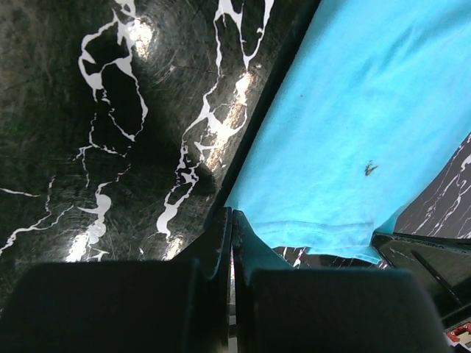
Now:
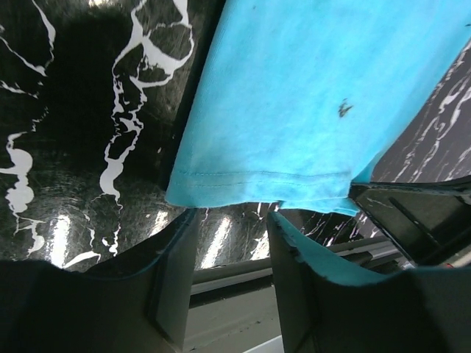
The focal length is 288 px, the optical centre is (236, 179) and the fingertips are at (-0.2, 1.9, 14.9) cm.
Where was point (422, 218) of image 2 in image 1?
[444, 274]
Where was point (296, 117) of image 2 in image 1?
[327, 176]
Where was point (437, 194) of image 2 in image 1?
[459, 253]
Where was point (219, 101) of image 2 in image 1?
[265, 166]
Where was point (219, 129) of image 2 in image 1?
[262, 187]
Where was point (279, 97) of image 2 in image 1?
[314, 160]
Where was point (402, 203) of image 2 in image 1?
[424, 257]
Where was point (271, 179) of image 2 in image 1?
[300, 228]
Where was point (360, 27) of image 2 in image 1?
[386, 103]
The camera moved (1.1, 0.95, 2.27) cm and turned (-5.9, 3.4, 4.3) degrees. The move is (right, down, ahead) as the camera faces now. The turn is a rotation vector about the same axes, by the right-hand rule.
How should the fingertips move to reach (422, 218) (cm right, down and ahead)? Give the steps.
In image 1: (444, 274)
Lens distortion: small
Without the rotation = (444, 274) rotated by (5.9, -3.4, -4.3) degrees = (419, 225)
Parallax in y = 225 − 218 = 7 px, too small to triangulate
Depth by eye ≈ 22.2 cm
Right of the camera ≈ 14.5 cm
Down from the camera ≈ 3.0 cm
From the fingertips = (right, down, depth) − fingertips = (14.5, 3.0, 22.2) − (-0.2, 1.9, 14.9) = (14.7, 1.1, 7.3) cm
Between the fingers? no
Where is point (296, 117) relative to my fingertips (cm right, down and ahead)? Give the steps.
In image 1: (327, 176)
Lens distortion: small
Without the rotation = (327, 176) rotated by (5.9, -3.4, -4.3) degrees = (308, 140)
Parallax in y = 140 − 117 = 23 px
Pixels from centre = 140 − 179 = -39 px
Depth = (focal length × move down − pixels from centre × move ahead) / parallax = (288 × 0.95 − (-39) × 2.27) / 23 = (273.6 − (-88.53)) / 23 = 362.13 / 23 = 15.7 cm
Right of the camera = (x − centre x) × depth / focal length = (296 − 236) × 15.7 / 288 = 3.3 cm
Down from the camera = (y − centre y) × depth / focal length = (117 − 179) × 15.7 / 288 = -3.4 cm
From the fingertips = (right, down, depth) − fingertips = (3.3, -3.4, 15.7) − (-0.2, 1.9, 14.9) = (3.5, -5.3, 0.8) cm
Between the fingers? no
